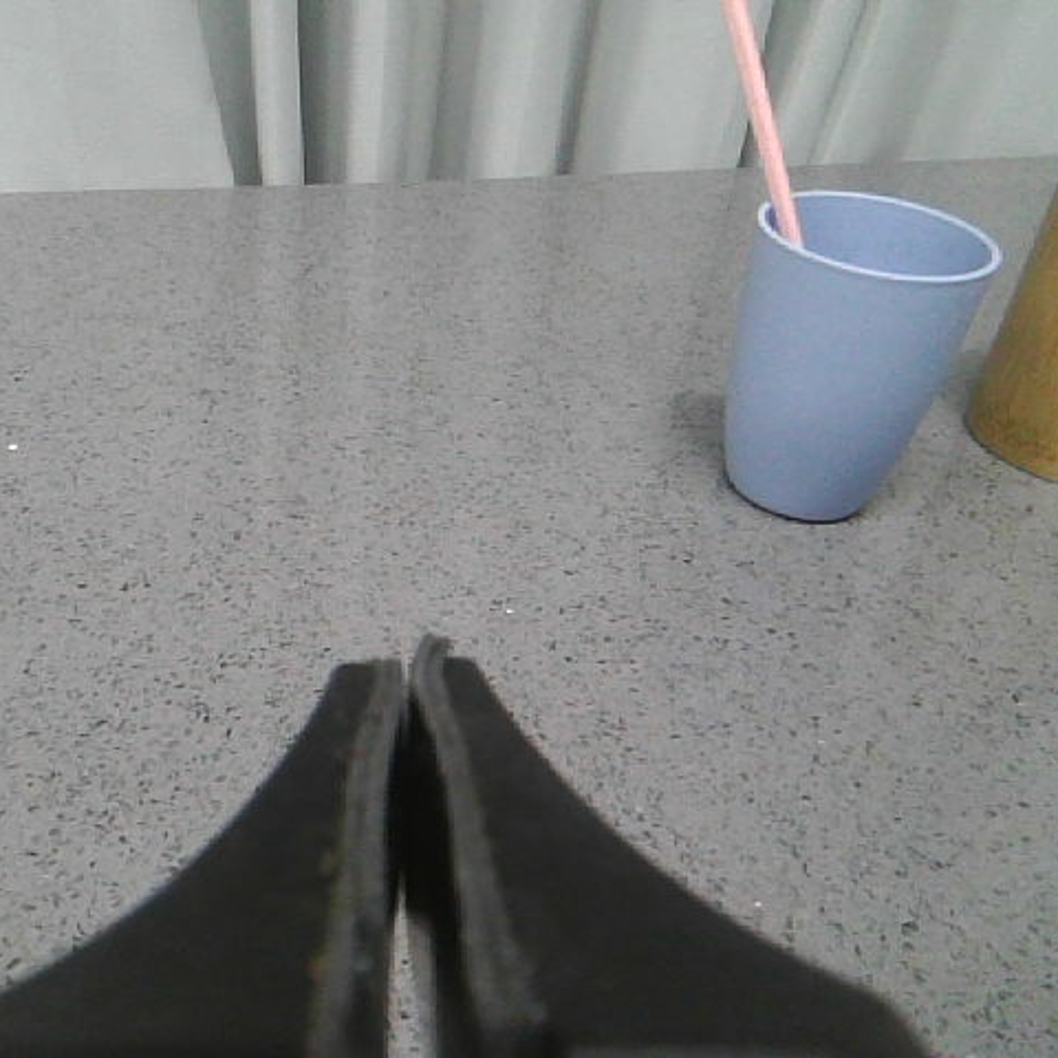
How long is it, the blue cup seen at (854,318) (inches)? 4.7 inches
